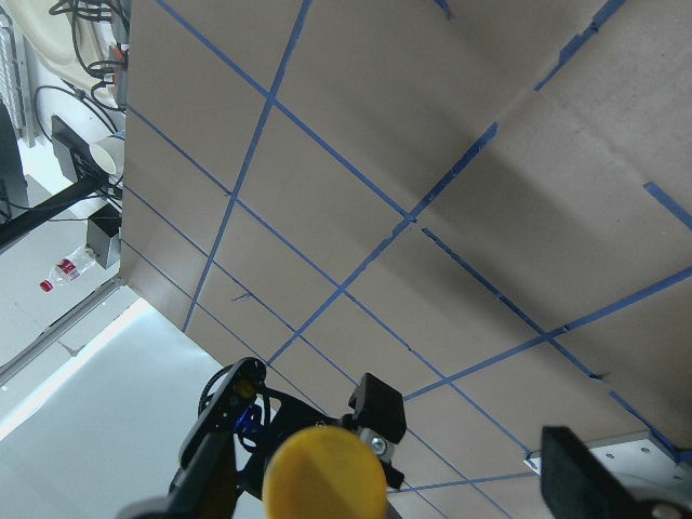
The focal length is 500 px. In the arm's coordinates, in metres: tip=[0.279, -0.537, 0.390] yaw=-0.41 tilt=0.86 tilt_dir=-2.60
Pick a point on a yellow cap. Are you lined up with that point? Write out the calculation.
Yellow cap: at (322, 475)
Spot straight below the gripper: (631, 49)
Gap right in the picture ~ -0.013 m
Gap up in the picture ~ -0.008 m
Picture right, in the arm's axes = (cos(yaw), sin(yaw)) = (cos(-0.41), sin(-0.41)) = (0.917, -0.399)
Picture up, in the arm's axes = (-sin(yaw), cos(yaw)) = (0.399, 0.917)
Move = gap right * picture right + gap up * picture up = -0.013 * (0.917, -0.399) + (-0.008) * (0.399, 0.917) = (-0.015, -0.002) m
New position = tip + move = (0.279, -0.537) + (-0.015, -0.002) = (0.264, -0.539) m
Length of the move = sqrt((-0.015)**2 + (-0.002)**2) = 0.015 m
Lined up (within 0.02 m)? 0.015 < 0.02, so yes
